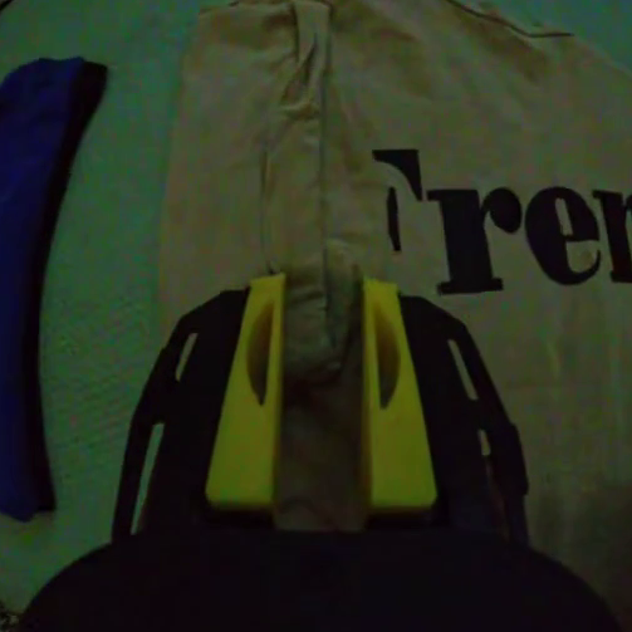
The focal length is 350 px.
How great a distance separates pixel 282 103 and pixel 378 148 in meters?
0.070

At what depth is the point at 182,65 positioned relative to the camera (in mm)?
221

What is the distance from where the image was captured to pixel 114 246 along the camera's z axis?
20.6 centimetres

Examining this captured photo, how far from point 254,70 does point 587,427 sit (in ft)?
1.079

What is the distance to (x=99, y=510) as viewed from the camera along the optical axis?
196mm

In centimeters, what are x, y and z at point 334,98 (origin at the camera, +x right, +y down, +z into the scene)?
(1.2, -14.4, 20.9)

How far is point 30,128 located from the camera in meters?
0.199

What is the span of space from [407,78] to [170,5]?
0.802 ft

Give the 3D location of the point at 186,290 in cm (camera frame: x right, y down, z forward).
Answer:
(-7.4, -1.4, 19.6)

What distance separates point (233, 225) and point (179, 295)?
0.051 meters

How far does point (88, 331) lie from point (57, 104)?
0.577 ft

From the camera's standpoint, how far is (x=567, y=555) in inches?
6.53

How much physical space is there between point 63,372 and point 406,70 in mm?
313

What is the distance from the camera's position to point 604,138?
20.2 centimetres

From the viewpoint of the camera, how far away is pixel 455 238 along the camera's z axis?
198 millimetres

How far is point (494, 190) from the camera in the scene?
202 mm

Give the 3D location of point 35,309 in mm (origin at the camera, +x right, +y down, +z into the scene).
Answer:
(-190, -3, 196)

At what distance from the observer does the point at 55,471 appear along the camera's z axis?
19.8cm
